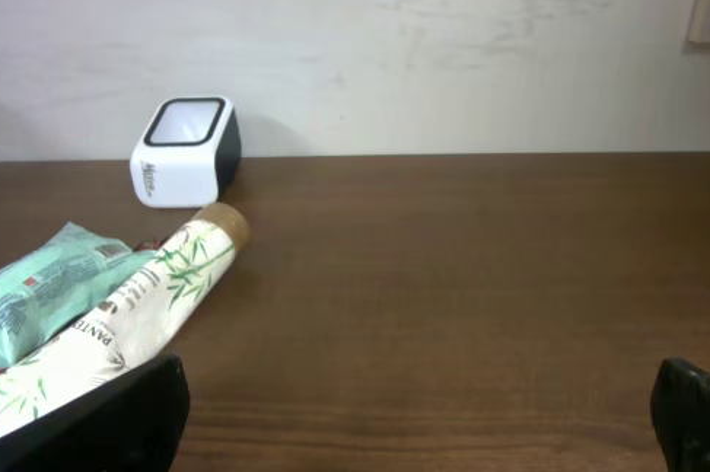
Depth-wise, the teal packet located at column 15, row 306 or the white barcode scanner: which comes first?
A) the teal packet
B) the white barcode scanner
A

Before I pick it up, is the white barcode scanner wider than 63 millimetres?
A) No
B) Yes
B

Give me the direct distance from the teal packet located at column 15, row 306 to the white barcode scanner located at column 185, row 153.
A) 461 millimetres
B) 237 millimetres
B

